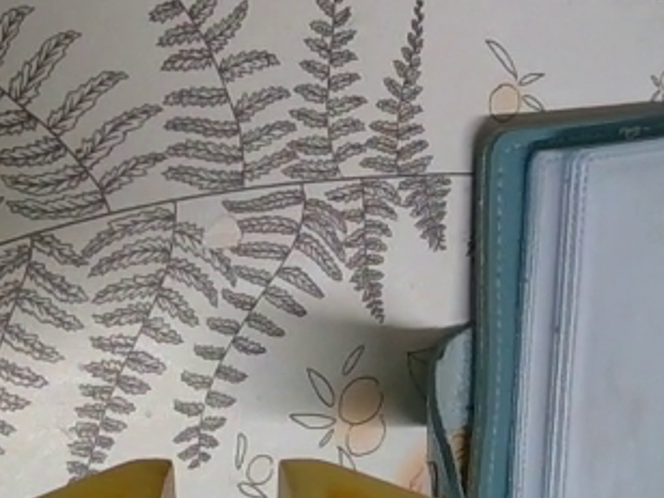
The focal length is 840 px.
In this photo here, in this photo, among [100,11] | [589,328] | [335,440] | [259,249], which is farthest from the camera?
[589,328]

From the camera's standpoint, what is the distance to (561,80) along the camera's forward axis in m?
0.184

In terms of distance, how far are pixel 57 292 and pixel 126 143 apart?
0.085ft

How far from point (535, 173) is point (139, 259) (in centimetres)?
8.3

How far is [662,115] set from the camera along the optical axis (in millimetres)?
200

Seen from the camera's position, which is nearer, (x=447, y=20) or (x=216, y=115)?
(x=216, y=115)

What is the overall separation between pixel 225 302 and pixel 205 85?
3.8 cm

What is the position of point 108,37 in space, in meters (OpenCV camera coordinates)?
(-0.034, -0.032, 0.124)

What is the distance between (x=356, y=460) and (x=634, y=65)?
4.21 inches

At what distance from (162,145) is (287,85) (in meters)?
0.026

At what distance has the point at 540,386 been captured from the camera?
0.613 feet

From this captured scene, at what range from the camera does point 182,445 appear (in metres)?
0.149

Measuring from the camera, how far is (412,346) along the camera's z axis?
17.6cm

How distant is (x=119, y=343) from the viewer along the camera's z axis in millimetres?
137

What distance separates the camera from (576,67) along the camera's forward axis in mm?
185

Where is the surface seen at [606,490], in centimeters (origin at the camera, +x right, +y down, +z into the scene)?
(6.2, 5.5, 20.6)

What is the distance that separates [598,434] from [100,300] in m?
0.121

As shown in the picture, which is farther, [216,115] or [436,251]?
[436,251]

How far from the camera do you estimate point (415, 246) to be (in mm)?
170

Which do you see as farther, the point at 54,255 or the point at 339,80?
the point at 339,80

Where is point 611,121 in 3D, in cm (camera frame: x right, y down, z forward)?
(5.9, -2.8, 18.8)

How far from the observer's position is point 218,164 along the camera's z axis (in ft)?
0.461

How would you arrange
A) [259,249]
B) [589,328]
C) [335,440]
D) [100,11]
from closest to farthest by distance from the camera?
[100,11] < [259,249] < [335,440] < [589,328]
